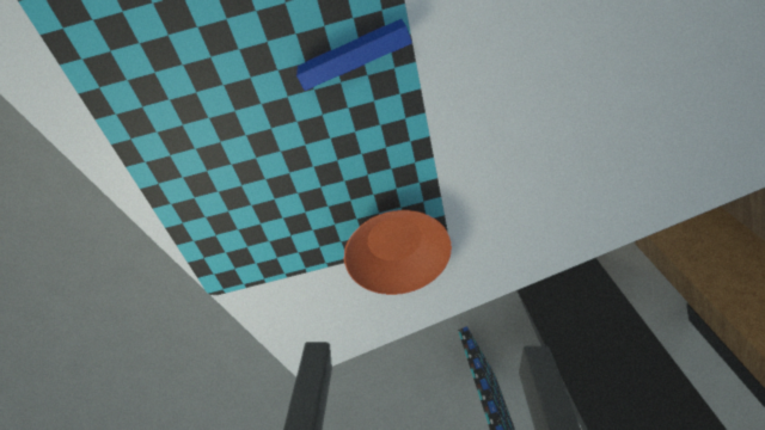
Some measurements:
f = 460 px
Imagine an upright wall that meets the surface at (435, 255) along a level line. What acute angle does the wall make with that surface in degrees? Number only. 44
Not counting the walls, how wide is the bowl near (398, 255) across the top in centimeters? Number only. 13
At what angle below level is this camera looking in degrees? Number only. 55
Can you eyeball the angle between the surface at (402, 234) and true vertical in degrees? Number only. 90
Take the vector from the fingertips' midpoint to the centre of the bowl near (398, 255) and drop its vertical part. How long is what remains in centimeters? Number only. 24
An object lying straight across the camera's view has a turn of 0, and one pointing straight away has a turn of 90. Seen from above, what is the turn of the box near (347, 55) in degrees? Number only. 22
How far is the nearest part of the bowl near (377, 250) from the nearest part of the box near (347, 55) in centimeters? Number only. 16
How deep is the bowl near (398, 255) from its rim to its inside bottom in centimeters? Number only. 3
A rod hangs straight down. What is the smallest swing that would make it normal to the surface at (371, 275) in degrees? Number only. 46
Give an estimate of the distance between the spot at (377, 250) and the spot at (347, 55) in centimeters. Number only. 26
